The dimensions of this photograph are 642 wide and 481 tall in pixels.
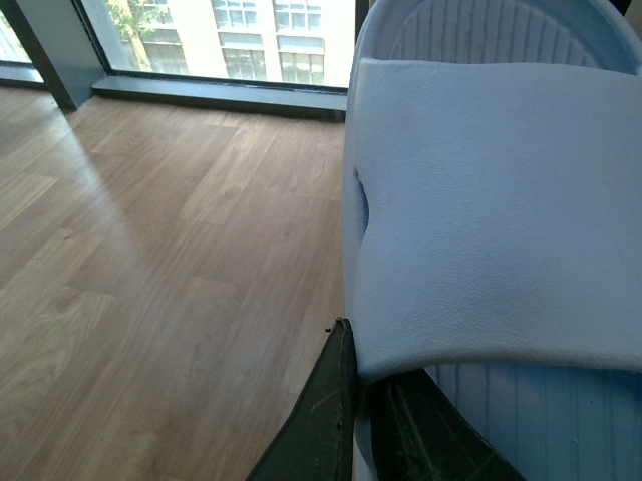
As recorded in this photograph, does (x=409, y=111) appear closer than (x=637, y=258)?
No

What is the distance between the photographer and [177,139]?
1027 millimetres

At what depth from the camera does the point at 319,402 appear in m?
0.07

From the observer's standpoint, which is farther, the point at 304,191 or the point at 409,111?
the point at 304,191

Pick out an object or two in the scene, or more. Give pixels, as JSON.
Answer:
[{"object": "floor-level window", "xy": [231, 39]}]

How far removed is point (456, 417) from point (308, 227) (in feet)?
2.35

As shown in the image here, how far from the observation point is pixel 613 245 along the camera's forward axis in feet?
0.25

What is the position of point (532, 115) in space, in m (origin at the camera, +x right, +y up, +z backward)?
(0.051, 0.031, -0.095)

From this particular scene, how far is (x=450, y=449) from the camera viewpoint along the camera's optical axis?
6.1 cm

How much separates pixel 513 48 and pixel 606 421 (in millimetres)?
122

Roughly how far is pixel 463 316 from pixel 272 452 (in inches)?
1.53

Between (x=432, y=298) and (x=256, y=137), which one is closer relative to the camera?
(x=432, y=298)

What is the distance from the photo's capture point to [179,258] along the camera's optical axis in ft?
2.45

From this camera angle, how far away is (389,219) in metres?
0.08

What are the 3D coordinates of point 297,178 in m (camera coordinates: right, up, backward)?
(-0.051, 0.148, -0.883)

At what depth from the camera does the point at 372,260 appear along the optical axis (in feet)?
0.27

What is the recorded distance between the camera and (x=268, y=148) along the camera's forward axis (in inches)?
38.12
